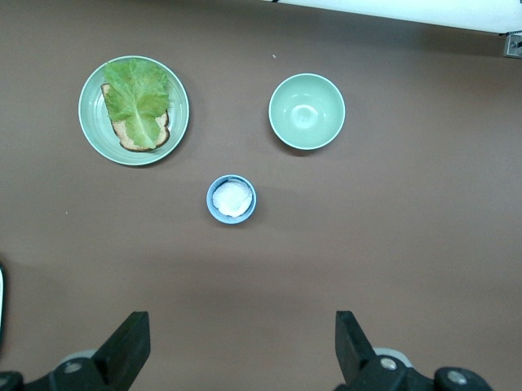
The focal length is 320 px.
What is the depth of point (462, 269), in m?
0.63
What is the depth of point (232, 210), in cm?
57.6
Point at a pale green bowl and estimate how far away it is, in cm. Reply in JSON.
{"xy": [307, 110], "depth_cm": 59.8}
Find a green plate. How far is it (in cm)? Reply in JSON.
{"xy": [93, 114], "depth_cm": 58.0}
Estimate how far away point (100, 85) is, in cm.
57.7
